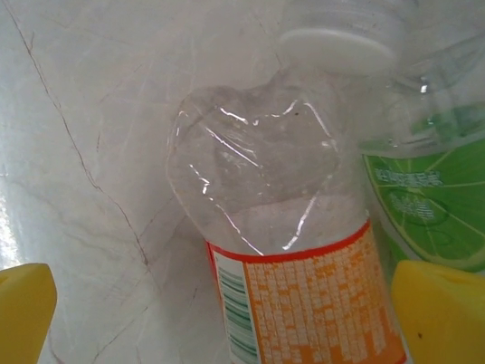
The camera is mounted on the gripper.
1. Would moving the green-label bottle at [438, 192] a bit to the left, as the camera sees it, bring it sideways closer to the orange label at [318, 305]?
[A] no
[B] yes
[B]
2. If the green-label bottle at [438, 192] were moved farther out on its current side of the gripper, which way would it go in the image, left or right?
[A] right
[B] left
[A]
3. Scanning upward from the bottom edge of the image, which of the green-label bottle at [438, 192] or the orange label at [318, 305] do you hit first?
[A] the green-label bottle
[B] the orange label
[B]
